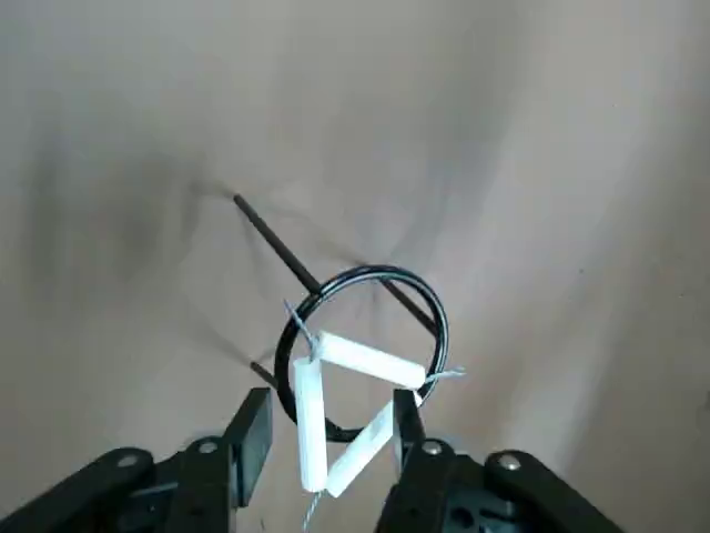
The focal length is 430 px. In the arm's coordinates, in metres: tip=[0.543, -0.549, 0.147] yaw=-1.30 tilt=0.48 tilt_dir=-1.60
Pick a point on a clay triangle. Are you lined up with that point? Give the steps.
Clay triangle: pixel (372, 358)
Where the gripper would land: (327, 402)
Offset right in the image ≈ 0.020 m
Offset up in the image ≈ 0.013 m
Image right, in the arm's axes = (cos(yaw), sin(yaw)) = (cos(-1.30), sin(-1.30)) = (0.267, -0.964)
Image up, in the arm's axes = (-sin(yaw), cos(yaw)) = (0.964, 0.267)
Move = offset right * image right + offset up * image up = 0.020 * (0.267, -0.964) + 0.013 * (0.964, 0.267) = (0.018, -0.016) m
Target = tip + move = (0.543, -0.549) + (0.018, -0.016) = (0.561, -0.565) m
Length of the move = sqrt(0.018^2 + (-0.016)^2) = 0.024 m
Lined up (within 0.02 m)? 0.024 >= 0.02, so no
